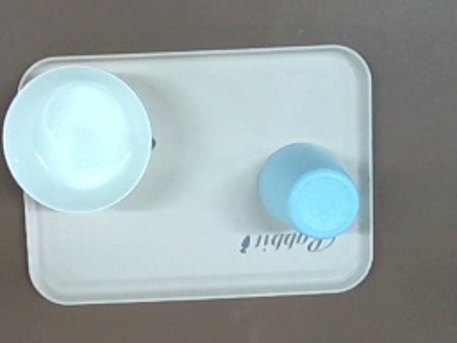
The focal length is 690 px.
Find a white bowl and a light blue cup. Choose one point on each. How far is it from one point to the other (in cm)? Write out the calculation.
White bowl: pixel (77, 140), depth ≈ 59.1 cm
Light blue cup: pixel (309, 197), depth ≈ 52.3 cm
Gap across the image ≈ 18.6 cm
Depth gap = 59.1 - 52.3 = 6.8 cm
Total distance = sqrt(gap across the image^2 + depth gap^2) = sqrt(18.6^2 + 6.8^2) = 19.8 cm
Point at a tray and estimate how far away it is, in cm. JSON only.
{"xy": [186, 270], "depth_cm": 61.9}
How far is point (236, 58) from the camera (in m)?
0.601
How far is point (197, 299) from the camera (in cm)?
62.2
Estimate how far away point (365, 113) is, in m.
0.605
